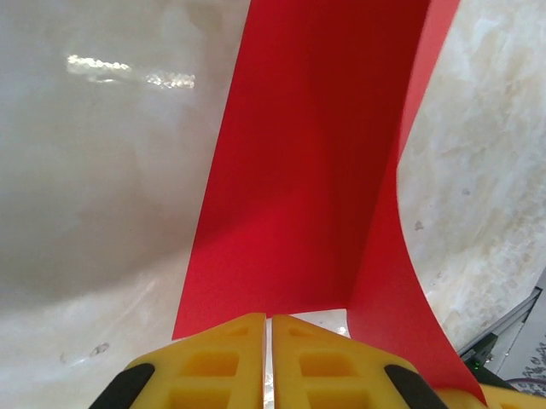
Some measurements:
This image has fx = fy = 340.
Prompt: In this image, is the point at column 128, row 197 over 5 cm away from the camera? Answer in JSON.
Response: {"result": true}

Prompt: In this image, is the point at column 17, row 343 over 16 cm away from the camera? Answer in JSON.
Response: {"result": false}

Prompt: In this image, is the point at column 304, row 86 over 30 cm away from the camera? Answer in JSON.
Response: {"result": false}

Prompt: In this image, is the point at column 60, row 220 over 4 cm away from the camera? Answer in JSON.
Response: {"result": true}

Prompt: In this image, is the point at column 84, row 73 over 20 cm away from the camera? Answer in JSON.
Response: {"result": false}

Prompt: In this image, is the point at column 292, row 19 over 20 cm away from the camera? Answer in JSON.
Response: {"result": false}

